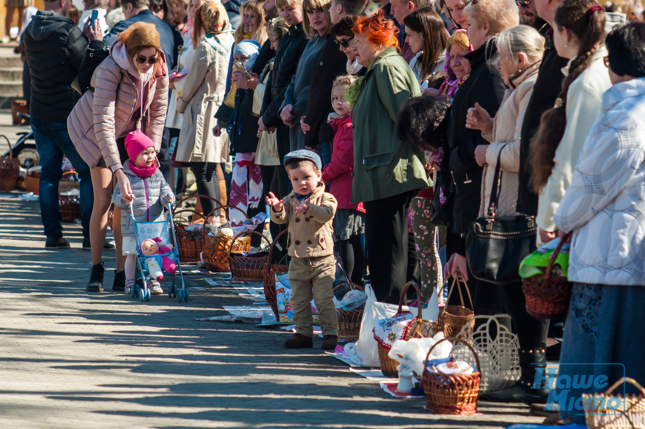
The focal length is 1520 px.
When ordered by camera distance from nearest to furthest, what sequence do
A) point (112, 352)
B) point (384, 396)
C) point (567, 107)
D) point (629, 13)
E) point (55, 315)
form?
point (567, 107) → point (384, 396) → point (112, 352) → point (55, 315) → point (629, 13)

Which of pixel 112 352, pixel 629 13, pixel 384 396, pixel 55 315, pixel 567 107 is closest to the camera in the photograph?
pixel 567 107

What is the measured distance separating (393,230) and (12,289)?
4.63 metres

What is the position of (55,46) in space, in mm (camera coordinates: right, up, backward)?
(-2879, 1809, -16406)

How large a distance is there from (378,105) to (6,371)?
3009 millimetres

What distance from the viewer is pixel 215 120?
59.0 feet

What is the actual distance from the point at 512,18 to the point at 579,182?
2930 millimetres

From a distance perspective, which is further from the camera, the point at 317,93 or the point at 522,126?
the point at 317,93

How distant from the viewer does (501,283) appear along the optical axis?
730 cm

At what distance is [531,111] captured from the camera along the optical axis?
724 cm

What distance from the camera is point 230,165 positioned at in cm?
1987

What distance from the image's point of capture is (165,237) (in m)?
13.1

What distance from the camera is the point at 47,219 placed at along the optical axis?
1711 cm

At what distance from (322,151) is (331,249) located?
267cm

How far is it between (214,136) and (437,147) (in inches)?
326

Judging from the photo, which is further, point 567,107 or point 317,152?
point 317,152

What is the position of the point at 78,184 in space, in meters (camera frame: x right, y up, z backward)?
(-3.35, 0.41, -20.89)

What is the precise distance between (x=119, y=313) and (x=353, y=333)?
7.67ft

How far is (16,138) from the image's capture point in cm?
3350

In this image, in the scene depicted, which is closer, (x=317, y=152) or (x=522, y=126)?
(x=522, y=126)

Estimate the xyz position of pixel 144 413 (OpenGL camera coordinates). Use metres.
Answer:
(-0.88, -0.98, -7.54)

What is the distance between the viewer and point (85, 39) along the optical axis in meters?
16.6

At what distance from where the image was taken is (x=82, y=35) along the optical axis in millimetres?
16594
